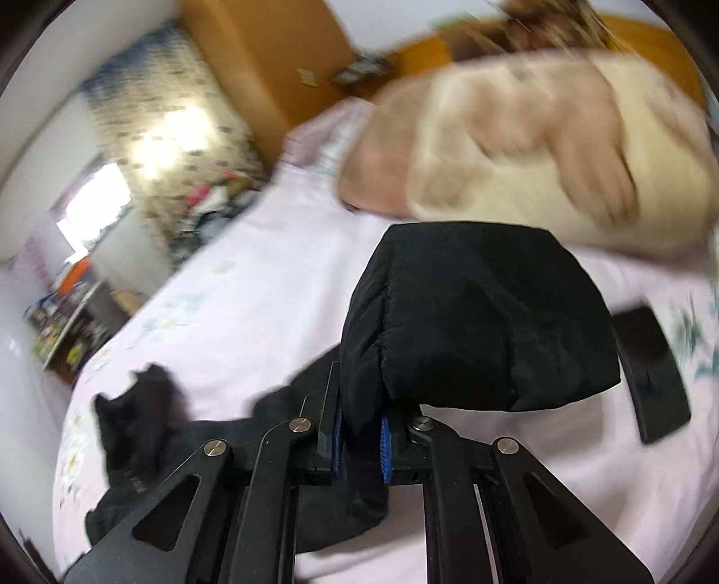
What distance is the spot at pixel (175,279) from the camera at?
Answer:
92.5 centimetres
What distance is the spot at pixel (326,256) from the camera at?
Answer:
52.0 centimetres
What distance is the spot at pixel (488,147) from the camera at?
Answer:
30.4 centimetres
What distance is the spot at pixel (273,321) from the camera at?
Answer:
45.4 centimetres
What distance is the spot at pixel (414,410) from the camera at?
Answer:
8.4 centimetres
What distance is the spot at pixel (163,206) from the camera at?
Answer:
141.3 centimetres
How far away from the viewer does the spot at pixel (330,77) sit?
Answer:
99.7 centimetres
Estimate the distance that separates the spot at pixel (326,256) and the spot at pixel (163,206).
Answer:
160.1 centimetres
